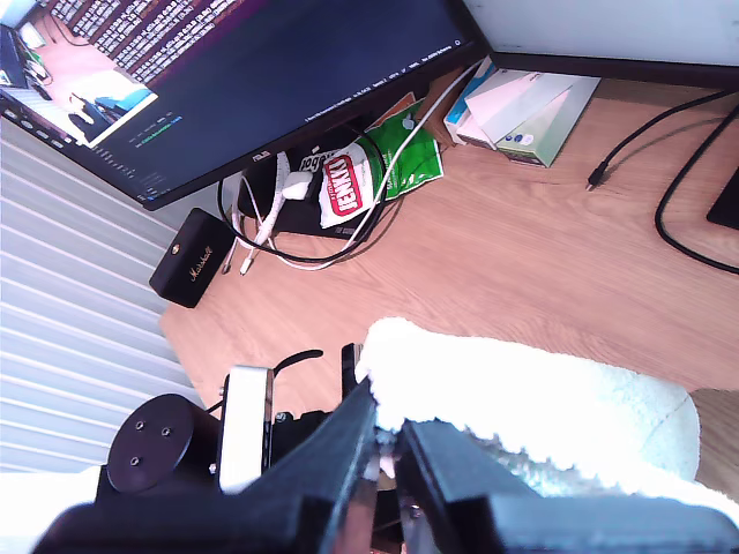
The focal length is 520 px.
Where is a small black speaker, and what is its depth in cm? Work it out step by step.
Pixel: (199, 248)
Endpoints: (168, 299), (217, 218)
Apparent span = sqrt((217 - 168)^2 + (299 - 218)^2) = 95 px
Actual span: about 15.8 cm
Depth = focal length * actual span / apparent span = 520 * 15.8 / 95 = 86.5 cm
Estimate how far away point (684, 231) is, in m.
0.40
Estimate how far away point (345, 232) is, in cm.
67.6
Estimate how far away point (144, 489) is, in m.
0.30
